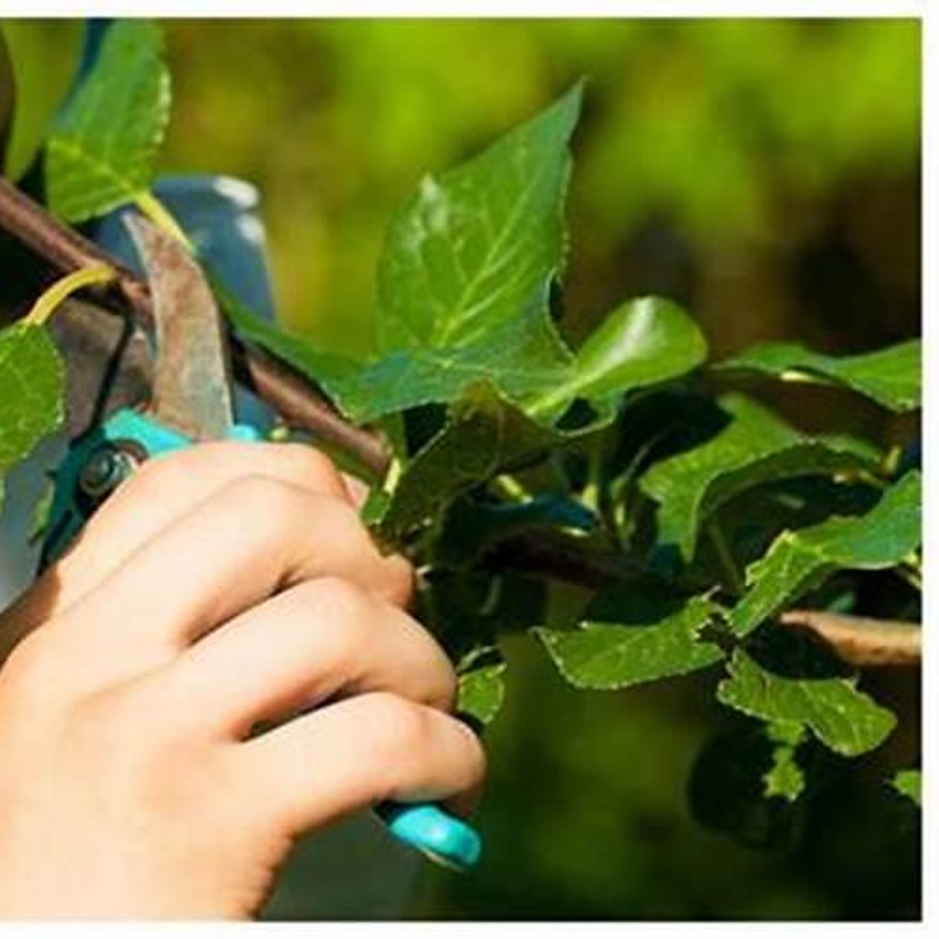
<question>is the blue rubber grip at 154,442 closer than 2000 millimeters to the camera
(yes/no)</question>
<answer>yes</answer>
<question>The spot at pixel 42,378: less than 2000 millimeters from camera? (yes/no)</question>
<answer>yes</answer>
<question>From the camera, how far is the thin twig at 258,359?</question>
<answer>I'd estimate 915 millimeters.</answer>
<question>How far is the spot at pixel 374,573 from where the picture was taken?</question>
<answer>I'd say 850 millimeters.</answer>
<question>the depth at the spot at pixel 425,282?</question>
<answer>It's about 936 millimeters away.</answer>
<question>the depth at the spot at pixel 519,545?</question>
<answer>Estimated at 894 millimeters.</answer>
